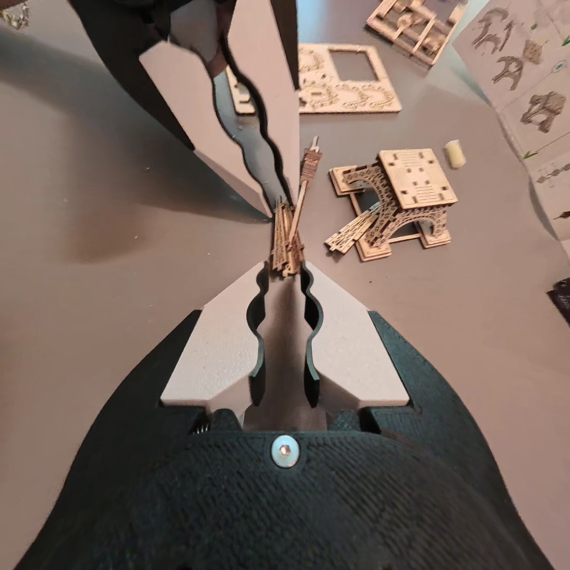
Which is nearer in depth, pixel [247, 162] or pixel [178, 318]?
pixel [178, 318]
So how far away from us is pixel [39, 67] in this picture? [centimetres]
18.3 cm
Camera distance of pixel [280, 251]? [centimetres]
16.2 cm
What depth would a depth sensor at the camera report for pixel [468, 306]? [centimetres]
18.9 cm
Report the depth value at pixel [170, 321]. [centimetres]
14.7 cm
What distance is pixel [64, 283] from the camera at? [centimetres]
14.3 cm
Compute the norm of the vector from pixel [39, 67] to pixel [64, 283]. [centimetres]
17.9 cm
